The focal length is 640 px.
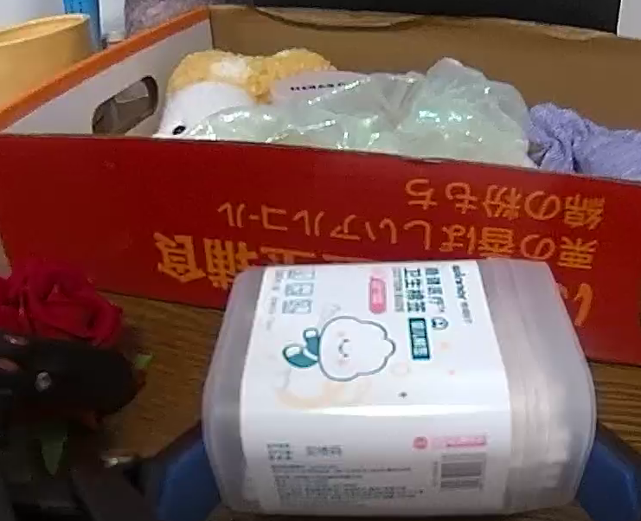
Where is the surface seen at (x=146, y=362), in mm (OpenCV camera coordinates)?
(-61, 35, 215)

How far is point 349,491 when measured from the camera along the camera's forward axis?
0.118 meters

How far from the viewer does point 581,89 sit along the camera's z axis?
0.364m

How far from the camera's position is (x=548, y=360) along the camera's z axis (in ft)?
0.388

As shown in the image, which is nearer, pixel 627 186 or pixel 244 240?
pixel 627 186

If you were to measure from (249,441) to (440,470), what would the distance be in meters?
0.036

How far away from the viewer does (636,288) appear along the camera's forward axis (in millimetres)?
183

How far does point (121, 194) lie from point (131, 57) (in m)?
0.149

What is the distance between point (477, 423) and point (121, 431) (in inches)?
4.81

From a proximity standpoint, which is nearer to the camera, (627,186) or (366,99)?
(627,186)

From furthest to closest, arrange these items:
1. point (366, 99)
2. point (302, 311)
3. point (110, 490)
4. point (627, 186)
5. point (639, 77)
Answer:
point (639, 77) → point (366, 99) → point (627, 186) → point (302, 311) → point (110, 490)

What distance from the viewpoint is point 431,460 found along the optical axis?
0.114 metres

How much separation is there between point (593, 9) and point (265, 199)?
27.9cm

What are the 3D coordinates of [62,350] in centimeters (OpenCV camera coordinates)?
(-7.0, 2.4, 16.4)

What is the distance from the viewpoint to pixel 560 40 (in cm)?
35.3

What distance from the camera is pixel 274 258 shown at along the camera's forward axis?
8.59 inches

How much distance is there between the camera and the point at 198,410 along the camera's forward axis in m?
0.197

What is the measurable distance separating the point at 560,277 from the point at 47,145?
0.184 meters

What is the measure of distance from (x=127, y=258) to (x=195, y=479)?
0.471 feet

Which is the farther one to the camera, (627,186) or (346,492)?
(627,186)

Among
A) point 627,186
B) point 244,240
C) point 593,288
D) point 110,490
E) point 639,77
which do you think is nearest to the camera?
point 110,490

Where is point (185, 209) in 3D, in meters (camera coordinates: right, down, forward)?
(-0.046, -0.018, 0.217)

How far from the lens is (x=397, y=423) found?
113 millimetres
